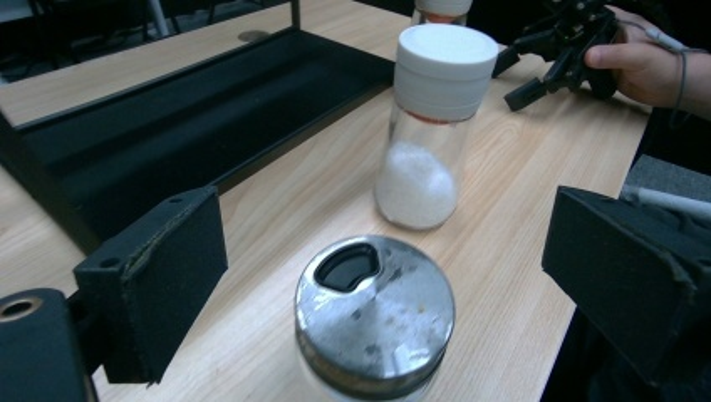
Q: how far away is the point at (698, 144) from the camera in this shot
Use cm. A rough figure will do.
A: Looks like 138 cm.
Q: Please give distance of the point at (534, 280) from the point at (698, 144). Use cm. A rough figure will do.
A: Around 167 cm, point to point.
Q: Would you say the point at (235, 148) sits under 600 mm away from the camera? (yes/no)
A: Yes.
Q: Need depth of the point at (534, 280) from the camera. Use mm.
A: Approximately 248 mm.
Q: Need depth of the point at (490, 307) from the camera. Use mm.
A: Roughly 230 mm.
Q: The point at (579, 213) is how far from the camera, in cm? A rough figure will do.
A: Around 8 cm.
